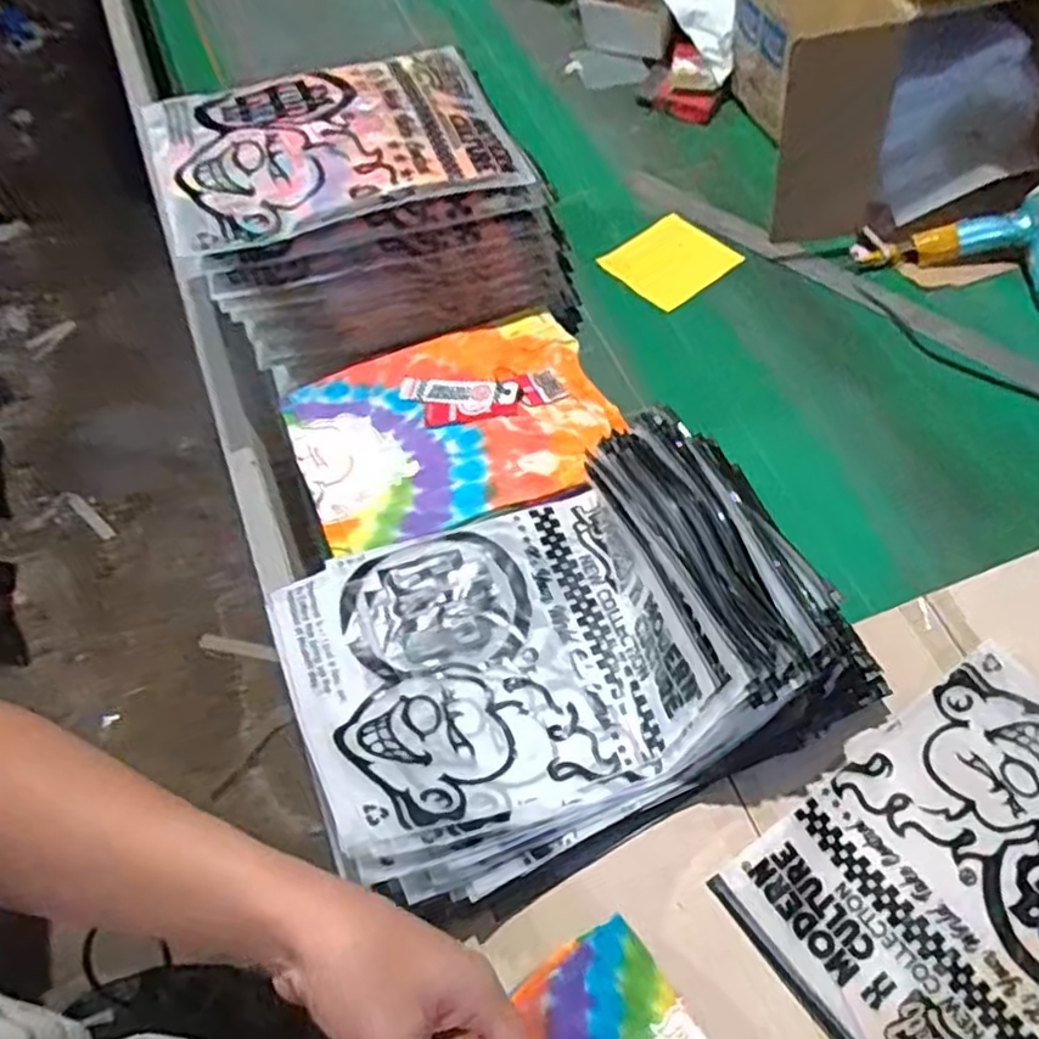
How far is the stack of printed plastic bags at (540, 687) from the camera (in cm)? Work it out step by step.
Edges: (334, 856), (839, 596)
Physical size ≈ 43.0 cm
Apparent size = sqrt((839 - 334)^2 + (856 - 596)^2) = 568 px
Focal length ≈ 780 px
Depth = focal length * physical size / apparent size = 780 * 43.0 / 568 = 59.0 cm
